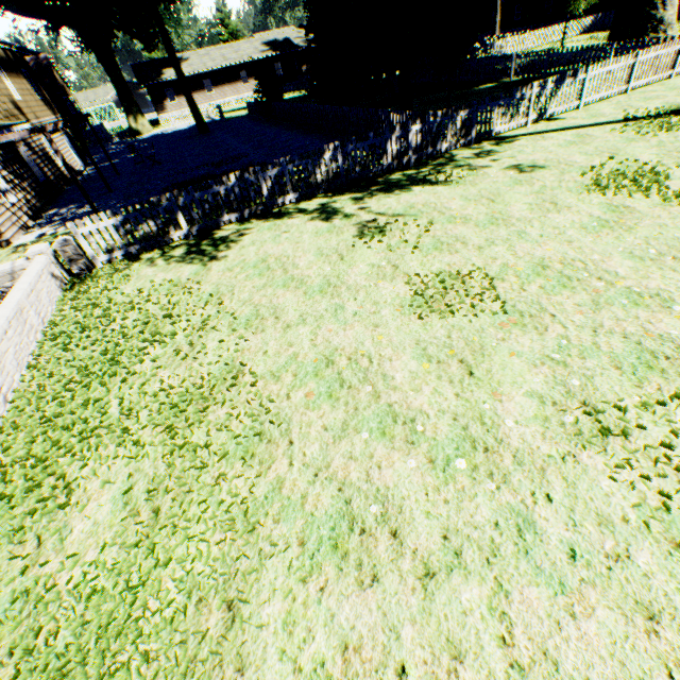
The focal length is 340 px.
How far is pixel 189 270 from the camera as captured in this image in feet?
27.1

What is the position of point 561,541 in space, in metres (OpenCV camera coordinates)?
(1.83, 1.66, 2.81)

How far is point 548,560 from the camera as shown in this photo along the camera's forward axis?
2.73 metres

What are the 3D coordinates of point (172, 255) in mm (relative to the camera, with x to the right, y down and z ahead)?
(-4534, -2288, 9211)

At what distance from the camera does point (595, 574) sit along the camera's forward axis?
2613 millimetres

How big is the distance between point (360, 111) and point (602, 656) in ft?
57.2

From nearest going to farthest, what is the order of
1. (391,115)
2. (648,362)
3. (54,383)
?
(648,362) → (54,383) → (391,115)

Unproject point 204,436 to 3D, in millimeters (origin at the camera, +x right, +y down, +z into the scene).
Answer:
(-1721, 1222, 4320)

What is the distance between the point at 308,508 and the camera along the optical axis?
339 cm

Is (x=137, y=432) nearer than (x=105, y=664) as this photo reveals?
No

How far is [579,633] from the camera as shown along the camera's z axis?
2.39 meters

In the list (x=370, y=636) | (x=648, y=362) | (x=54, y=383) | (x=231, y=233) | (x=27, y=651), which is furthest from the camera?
(x=231, y=233)

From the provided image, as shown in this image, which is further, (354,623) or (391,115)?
(391,115)

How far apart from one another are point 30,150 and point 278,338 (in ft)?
72.9

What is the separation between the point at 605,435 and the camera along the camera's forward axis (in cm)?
339

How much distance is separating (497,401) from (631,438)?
48.2 inches

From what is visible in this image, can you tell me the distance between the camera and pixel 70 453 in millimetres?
4469

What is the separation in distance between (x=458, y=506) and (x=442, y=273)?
414cm

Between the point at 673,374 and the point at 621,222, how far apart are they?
13.0ft

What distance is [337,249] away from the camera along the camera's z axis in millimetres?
7688

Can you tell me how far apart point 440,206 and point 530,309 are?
14.7ft

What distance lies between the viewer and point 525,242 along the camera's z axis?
6438mm

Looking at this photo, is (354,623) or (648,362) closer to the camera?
(354,623)
